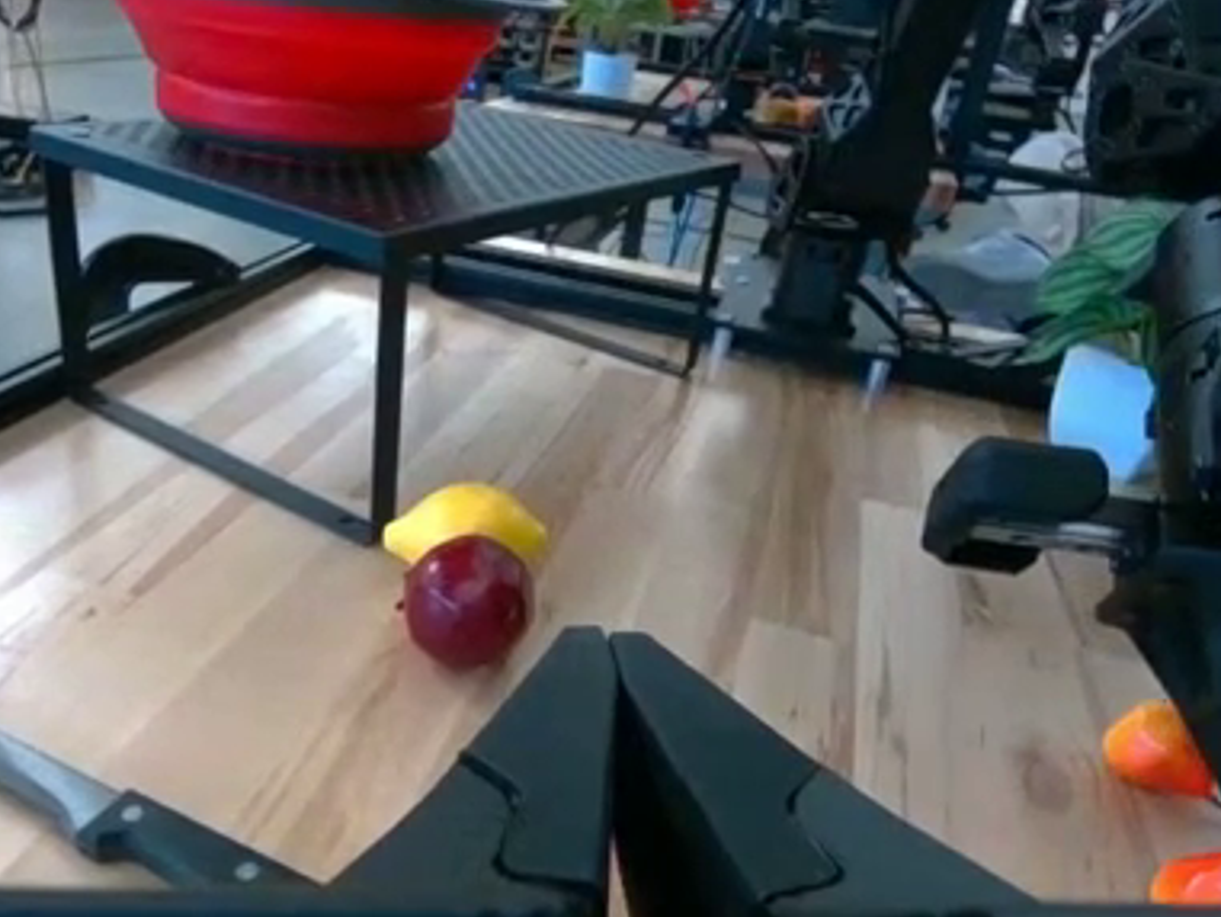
### Say someone nudges the red bowl at (312,46) straight toward the middle of the picture. Would it slide right or left?
Right.

### Suppose two copies of the red bowl at (312,46) slid sideways at the same speed in opposite directions. Which way, left or right, is the one that exits the photo first going?
Left.

